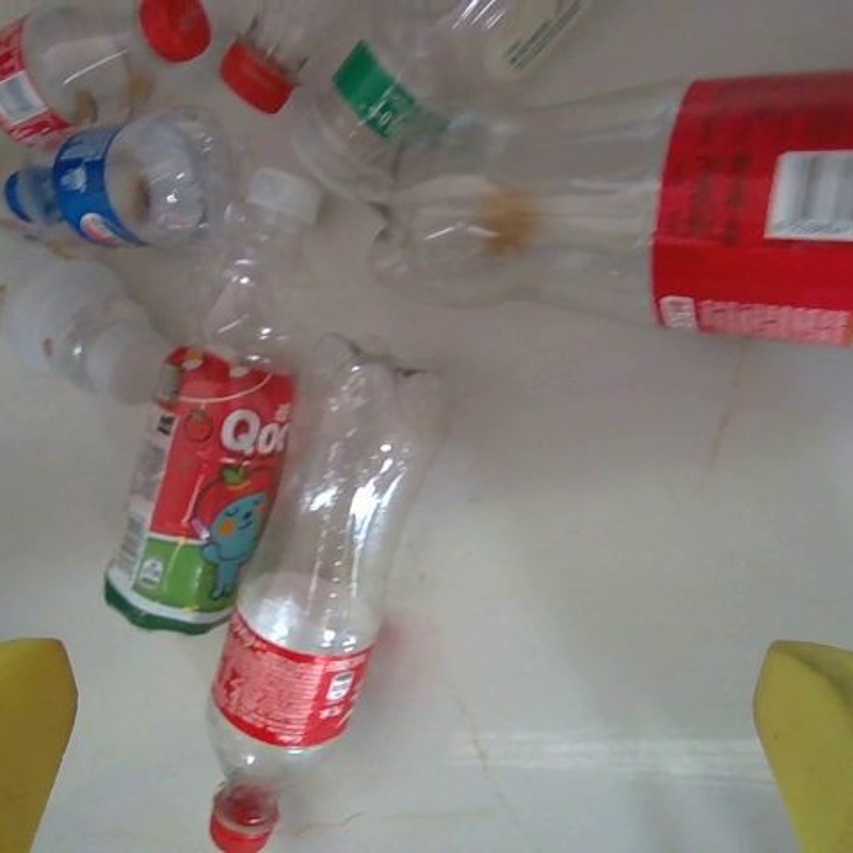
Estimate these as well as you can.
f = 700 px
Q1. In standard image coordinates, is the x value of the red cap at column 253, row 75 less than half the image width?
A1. Yes

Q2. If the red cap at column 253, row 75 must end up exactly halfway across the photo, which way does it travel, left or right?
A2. Right

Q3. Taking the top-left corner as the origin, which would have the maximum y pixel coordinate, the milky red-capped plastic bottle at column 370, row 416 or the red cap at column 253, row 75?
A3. The milky red-capped plastic bottle

